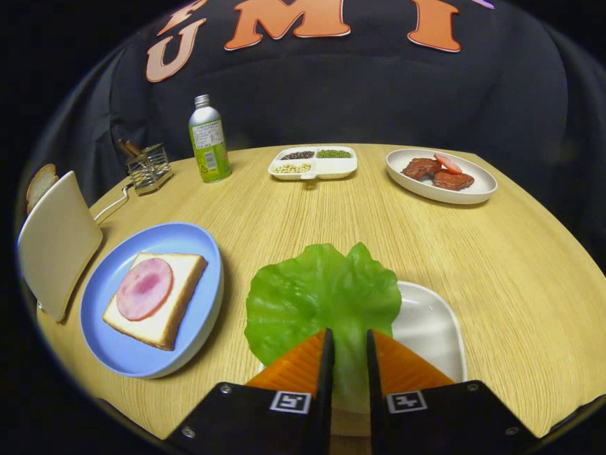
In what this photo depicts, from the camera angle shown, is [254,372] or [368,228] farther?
[368,228]

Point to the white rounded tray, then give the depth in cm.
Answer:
[432, 327], 13.7 cm

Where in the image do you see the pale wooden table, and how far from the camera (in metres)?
[513,261], 0.177 metres

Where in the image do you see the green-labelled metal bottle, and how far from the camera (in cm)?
(209, 141), 37.4 cm

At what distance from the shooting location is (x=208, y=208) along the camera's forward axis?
344mm

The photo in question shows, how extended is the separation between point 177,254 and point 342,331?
0.188 meters

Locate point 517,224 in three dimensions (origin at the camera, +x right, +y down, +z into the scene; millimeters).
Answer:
(310, -12, 228)

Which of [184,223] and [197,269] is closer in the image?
[197,269]

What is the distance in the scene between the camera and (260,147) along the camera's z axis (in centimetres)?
61.9

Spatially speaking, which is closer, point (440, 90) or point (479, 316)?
point (479, 316)

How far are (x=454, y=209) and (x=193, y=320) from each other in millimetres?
354

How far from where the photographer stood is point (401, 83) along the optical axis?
0.462 metres

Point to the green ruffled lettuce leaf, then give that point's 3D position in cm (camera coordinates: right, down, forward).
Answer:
(317, 299), at (0.8, 5.8, 15.4)

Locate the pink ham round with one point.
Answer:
(144, 288)

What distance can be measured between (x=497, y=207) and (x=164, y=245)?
48.7cm

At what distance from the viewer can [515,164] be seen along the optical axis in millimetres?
468

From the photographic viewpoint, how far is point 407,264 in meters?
0.205

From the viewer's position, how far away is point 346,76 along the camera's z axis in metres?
0.482

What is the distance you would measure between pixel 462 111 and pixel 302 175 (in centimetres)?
54.1

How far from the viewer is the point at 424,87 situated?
451mm

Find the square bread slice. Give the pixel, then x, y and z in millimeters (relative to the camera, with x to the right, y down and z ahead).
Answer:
(176, 310), at (-114, 77, 165)

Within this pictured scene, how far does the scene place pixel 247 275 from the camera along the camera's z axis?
0.716 feet

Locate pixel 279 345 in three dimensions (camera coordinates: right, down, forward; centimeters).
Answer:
(-2.0, 8.8, 13.2)
